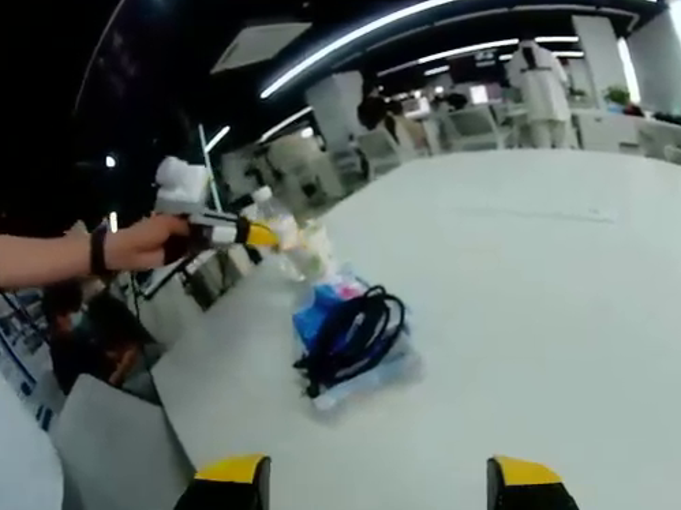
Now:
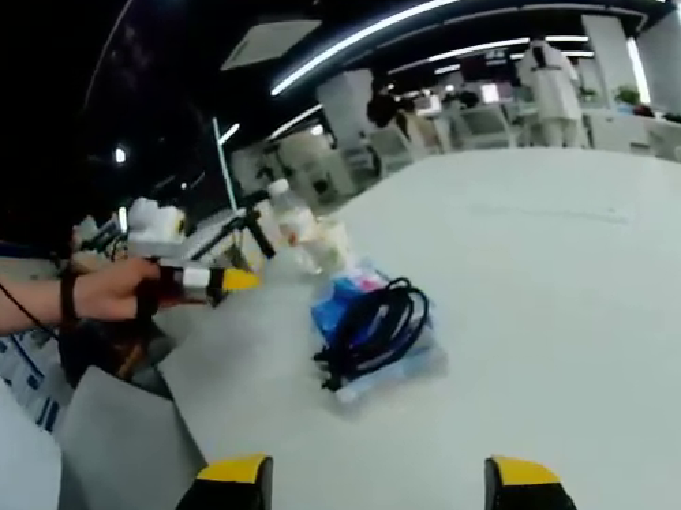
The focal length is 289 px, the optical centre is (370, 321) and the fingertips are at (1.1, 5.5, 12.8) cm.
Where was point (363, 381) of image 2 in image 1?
[341, 388]
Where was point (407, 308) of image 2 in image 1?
[383, 316]
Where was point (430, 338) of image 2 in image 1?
[406, 345]
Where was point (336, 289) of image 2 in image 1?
[317, 297]
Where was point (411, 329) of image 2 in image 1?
[387, 336]
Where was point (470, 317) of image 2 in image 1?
[447, 322]
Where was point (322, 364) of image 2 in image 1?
[303, 371]
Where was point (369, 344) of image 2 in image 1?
[346, 351]
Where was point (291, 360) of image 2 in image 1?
[274, 366]
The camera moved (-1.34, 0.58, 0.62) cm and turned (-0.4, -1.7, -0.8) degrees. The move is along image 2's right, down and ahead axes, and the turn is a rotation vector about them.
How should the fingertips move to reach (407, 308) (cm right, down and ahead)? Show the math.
Same point in image 1: (383, 316)
Lens distortion: small
Without the rotation = (383, 316) rotated by (0.4, 1.7, 0.8) degrees = (392, 314)
Disparity in x = 392 − 407 = -15 px
Pixels from centre = 392 − 370 = 22 px
Depth = (focal length × move right − pixels from centre × move ahead) / disparity = (289 × (-1.34) − 22 × 0.62) / (-15) = (-387.26 − 13.64) / (-15) = -400.9 / (-15) = 26.7 cm
Right of the camera = (x − centre x) × depth / focal length = (407 − 370) × 26.7 / 289 = 3.4 cm
Down from the camera = (y − centre y) × depth / focal length = (308 − 321) × 26.7 / 289 = -1.2 cm
From the fingertips = (right, down, depth) − fingertips = (3.4, -1.2, 26.7) − (1.1, 5.5, 12.8) = (2.3, -6.7, 13.9) cm
Between the fingers? no
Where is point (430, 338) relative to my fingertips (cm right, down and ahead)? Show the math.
Same point in image 1: (406, 345)
Lens distortion: small
Without the rotation = (406, 345) rotated by (0.4, 1.7, 0.8) degrees = (414, 344)
Disparity in x = 414 − 430 = -16 px
Pixels from centre = 414 − 370 = 44 px
Depth = (focal length × move right − pixels from centre × move ahead) / disparity = (289 × (-1.34) − 44 × 0.62) / (-16) = (-387.26 − 27.28) / (-16) = -414.54 / (-16) = 25.9 cm
Right of the camera = (x − centre x) × depth / focal length = (430 − 370) × 25.9 / 289 = 5.4 cm
Down from the camera = (y − centre y) × depth / focal length = (338 − 321) × 25.9 / 289 = 1.5 cm
From the fingertips = (right, down, depth) − fingertips = (5.4, 1.5, 25.9) − (1.1, 5.5, 12.8) = (4.3, -4.0, 13.1) cm
Between the fingers? no
